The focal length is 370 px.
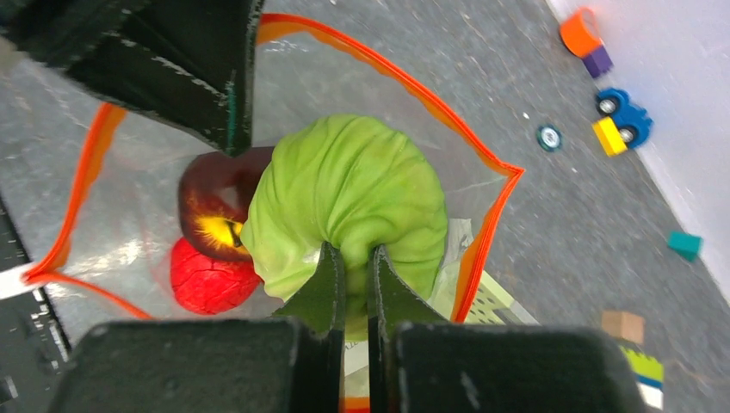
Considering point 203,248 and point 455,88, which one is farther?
point 455,88

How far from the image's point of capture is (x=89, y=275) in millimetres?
318

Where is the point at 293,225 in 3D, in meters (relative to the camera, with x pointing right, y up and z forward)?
(-0.027, -0.007, 0.147)

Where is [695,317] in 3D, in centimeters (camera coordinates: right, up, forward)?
(45.1, -14.8, 50.1)

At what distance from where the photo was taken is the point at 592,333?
33mm

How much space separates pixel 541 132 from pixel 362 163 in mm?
433

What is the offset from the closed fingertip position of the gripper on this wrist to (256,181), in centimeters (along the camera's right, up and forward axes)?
(-5.4, 3.1, 4.5)

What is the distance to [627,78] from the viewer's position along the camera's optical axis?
1.766 ft

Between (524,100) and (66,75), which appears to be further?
(524,100)

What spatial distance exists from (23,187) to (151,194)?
99mm

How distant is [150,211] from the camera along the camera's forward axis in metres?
0.342

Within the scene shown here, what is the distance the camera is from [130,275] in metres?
0.327

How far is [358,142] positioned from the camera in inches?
5.67

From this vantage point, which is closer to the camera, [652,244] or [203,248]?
[203,248]

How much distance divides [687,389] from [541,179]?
12.73 inches

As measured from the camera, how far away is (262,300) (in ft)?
1.155

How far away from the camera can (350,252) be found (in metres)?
0.127

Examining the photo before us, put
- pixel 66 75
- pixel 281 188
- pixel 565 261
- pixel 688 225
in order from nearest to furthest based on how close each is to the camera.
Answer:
1. pixel 66 75
2. pixel 281 188
3. pixel 565 261
4. pixel 688 225

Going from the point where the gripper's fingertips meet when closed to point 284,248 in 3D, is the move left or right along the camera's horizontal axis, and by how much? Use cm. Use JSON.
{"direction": "left", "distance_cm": 3.0}

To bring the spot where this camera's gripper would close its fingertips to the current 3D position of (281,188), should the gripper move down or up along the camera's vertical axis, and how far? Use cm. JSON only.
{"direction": "up", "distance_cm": 2.4}

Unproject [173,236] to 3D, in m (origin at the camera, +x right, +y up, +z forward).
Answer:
(-0.176, -0.026, 0.343)

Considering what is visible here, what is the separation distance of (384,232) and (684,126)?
58.0 cm

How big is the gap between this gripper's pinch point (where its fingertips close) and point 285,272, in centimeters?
3.2

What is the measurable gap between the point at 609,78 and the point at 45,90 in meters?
0.702

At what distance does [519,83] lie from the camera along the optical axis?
50.4 cm

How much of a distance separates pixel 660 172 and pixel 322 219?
60.6 centimetres

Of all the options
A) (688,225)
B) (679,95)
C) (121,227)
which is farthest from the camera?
(688,225)
